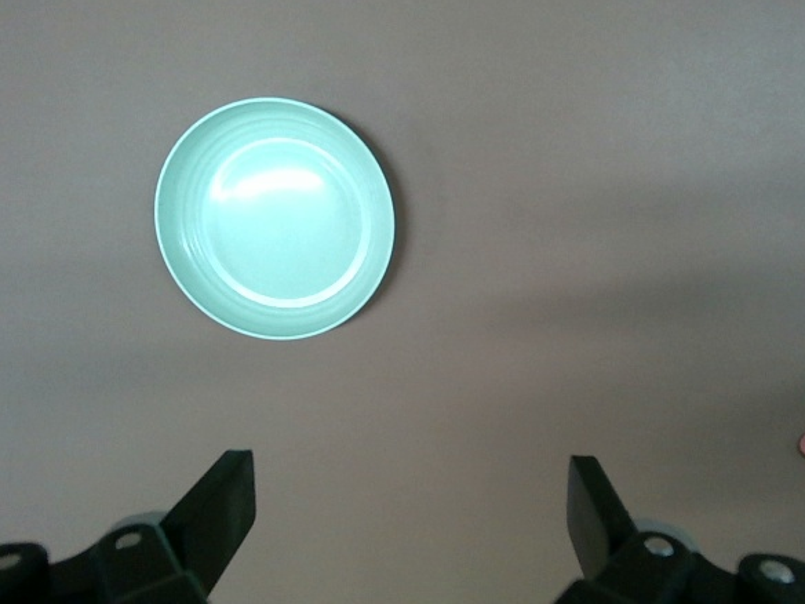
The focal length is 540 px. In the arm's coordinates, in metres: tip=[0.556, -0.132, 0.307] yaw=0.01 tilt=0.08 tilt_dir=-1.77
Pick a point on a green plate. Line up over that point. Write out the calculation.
Green plate: at (277, 218)
Going straight down, the gripper lands at: (439, 291)
Gap right in the image: about -0.137 m
Gap up in the image: about 0.067 m
Image right, in the arm's axes = (cos(yaw), sin(yaw)) = (cos(0.01), sin(0.01)) = (1.000, 0.010)
Image up, in the arm's axes = (-sin(yaw), cos(yaw)) = (-0.010, 1.000)
Move = gap right * image right + gap up * image up = -0.137 * (1.000, 0.010) + 0.067 * (-0.010, 1.000) = (-0.138, 0.066) m
Target = tip + move = (0.556, -0.132) + (-0.138, 0.066) = (0.418, -0.066) m
Length of the move = sqrt((-0.138)^2 + 0.066^2) = 0.153 m
Lined up already (within 0.02 m)? 0.153 >= 0.02, so no
